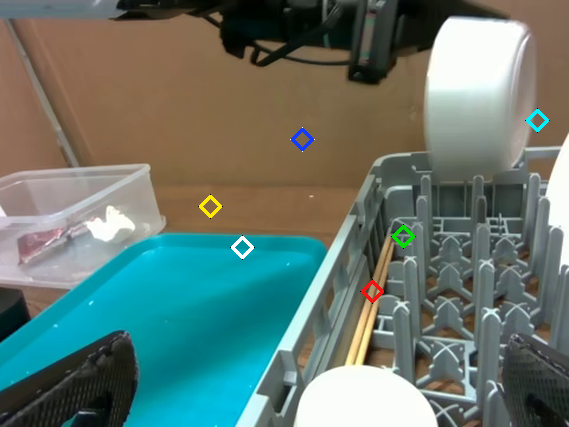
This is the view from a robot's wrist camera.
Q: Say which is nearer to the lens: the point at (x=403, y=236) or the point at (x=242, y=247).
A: the point at (x=403, y=236)
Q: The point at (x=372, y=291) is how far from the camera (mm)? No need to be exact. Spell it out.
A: three hundred forty-seven millimetres
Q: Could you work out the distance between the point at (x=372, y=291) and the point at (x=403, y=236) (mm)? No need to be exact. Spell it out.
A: one hundred twenty-one millimetres
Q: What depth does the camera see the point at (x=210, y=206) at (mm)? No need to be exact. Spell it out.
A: six hundred ninety-five millimetres
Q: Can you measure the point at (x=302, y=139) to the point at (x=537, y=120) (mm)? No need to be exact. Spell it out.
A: three hundred fifty-four millimetres
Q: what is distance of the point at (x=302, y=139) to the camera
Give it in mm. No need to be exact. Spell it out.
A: six hundred sixty millimetres
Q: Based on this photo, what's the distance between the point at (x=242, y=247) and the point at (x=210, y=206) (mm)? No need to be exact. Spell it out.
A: one hundred ninety-one millimetres
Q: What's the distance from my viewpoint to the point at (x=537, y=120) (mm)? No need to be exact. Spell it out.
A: four hundred ninety-four millimetres
